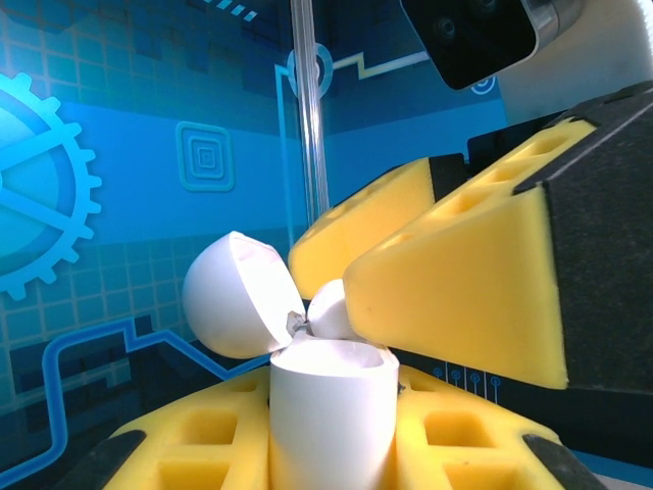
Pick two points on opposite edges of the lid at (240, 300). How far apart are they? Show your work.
Real span ≈ 1.9 cm
Opposite edges: (214, 243), (264, 354)
Span in the image = √((264 − 214)² + (354 − 243)²) = 122 px
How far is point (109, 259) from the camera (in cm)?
55.0
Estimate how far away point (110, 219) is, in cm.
55.3
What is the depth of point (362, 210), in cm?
12.8
